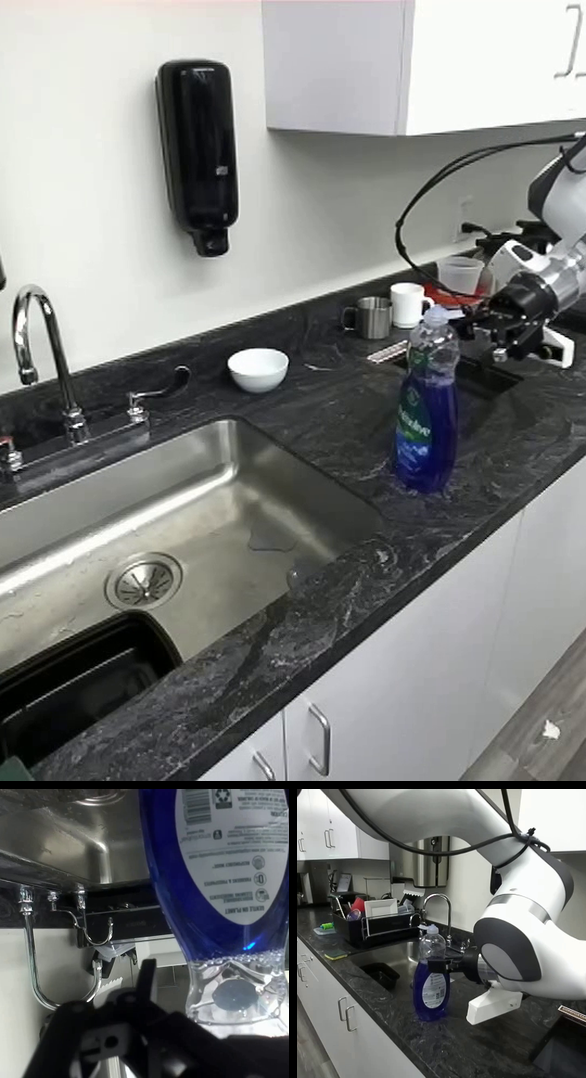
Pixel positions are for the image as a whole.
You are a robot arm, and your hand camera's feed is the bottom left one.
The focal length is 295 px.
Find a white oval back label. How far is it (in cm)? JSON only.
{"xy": [234, 869], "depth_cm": 17.7}
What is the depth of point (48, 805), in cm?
32.4
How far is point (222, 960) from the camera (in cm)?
18.4
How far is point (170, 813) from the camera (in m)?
0.180
